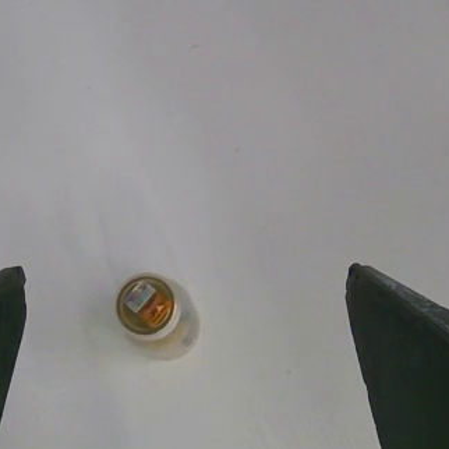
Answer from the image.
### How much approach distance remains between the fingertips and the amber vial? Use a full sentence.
Along where the gripper points, the separation between its tips and the amber vial is 82 mm.

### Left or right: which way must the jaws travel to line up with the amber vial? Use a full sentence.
The side of the gripper that the amber vial is on is the left.

